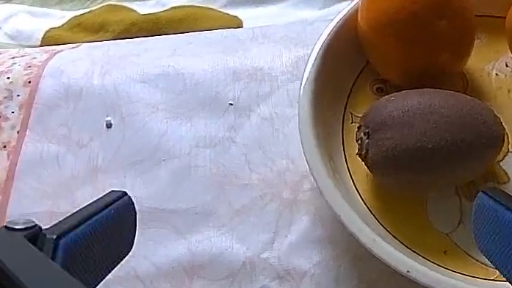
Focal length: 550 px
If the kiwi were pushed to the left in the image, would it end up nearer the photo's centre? Yes.
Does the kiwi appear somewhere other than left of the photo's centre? Yes.
